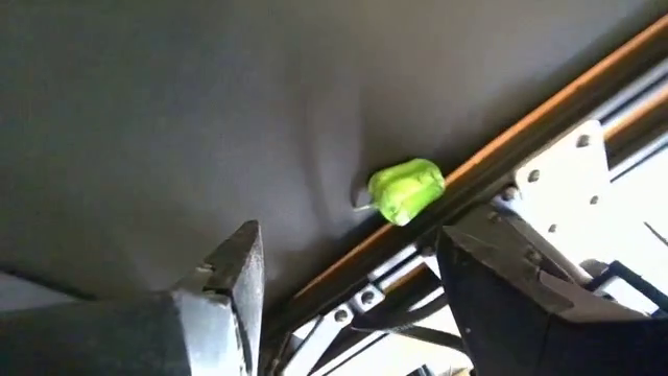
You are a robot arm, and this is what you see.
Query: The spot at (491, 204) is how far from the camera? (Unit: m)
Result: 0.196 metres
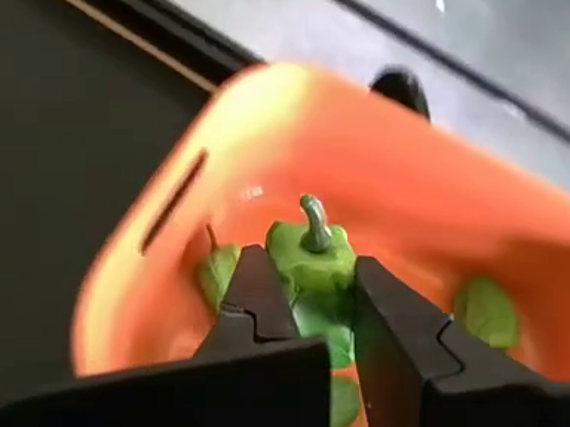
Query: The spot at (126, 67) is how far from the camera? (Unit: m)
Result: 0.284 metres
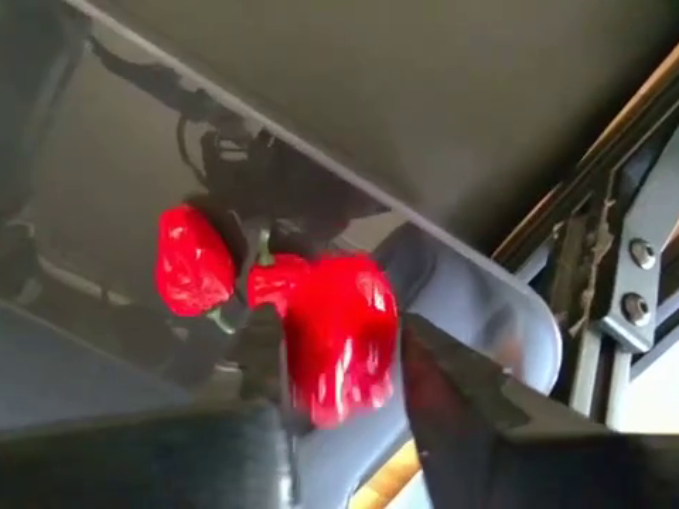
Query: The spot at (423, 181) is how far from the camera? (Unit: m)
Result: 0.192 metres
